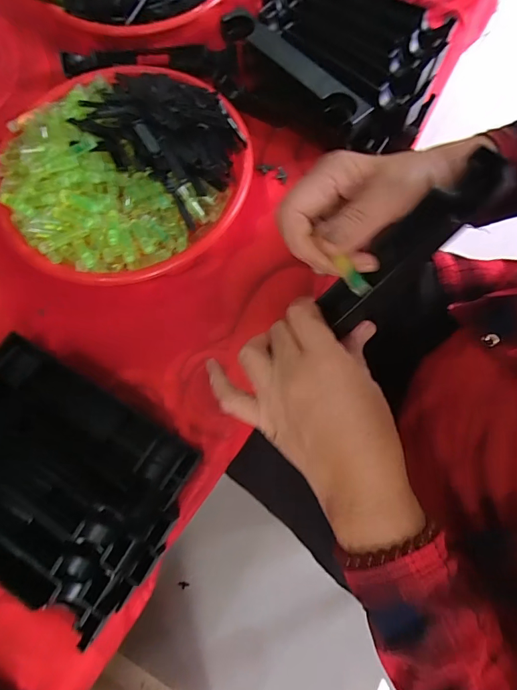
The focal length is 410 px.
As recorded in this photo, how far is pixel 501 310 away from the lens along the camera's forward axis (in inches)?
14.25

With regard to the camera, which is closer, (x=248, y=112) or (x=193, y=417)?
(x=193, y=417)

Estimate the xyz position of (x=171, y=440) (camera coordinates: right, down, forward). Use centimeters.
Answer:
(-7.2, 7.8, 33.9)

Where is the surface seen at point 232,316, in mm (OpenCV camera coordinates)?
(-25, -27, 377)

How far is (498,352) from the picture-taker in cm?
33.4

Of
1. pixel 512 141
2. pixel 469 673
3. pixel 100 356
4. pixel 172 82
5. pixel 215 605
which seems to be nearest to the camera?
pixel 469 673

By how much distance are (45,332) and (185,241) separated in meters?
0.156

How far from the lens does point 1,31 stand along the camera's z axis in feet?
1.563

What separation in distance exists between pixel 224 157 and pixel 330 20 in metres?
0.181

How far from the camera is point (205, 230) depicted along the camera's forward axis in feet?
1.292

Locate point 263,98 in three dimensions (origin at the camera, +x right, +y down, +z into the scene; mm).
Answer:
(5, -265, 426)

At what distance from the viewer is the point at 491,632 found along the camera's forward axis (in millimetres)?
227

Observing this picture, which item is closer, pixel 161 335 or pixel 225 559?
pixel 161 335

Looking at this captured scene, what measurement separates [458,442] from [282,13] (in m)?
0.473

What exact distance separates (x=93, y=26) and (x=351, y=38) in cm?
30.0

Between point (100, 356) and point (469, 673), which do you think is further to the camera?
point (100, 356)

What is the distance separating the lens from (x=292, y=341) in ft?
0.881

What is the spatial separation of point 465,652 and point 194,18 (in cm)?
62.3

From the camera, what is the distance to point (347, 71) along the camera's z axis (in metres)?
0.393

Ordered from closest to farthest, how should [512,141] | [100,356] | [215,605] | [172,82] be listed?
[512,141]
[100,356]
[172,82]
[215,605]

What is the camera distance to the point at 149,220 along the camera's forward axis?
0.379 metres

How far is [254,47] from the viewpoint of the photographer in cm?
41.0

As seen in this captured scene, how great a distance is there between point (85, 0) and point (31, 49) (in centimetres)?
8.5
